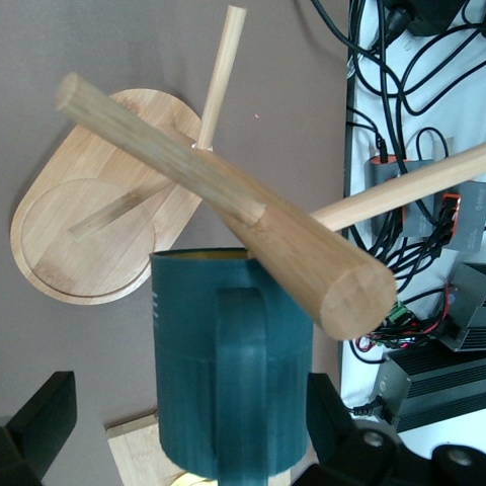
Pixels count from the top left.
In image terms, is the dark teal cup left of the end effector? True or false?
false
Sideways adjustment for the cutting board at (x=87, y=172)?
left 10.2 cm
I'd like the distance from the camera to the cutting board at (x=87, y=172).
34.1 cm
If the end effector wanted to touch the small handle at (x=240, y=382), how should it shift along each of its own axes?
right 1.9 cm, up 1.6 cm and back 2.2 cm
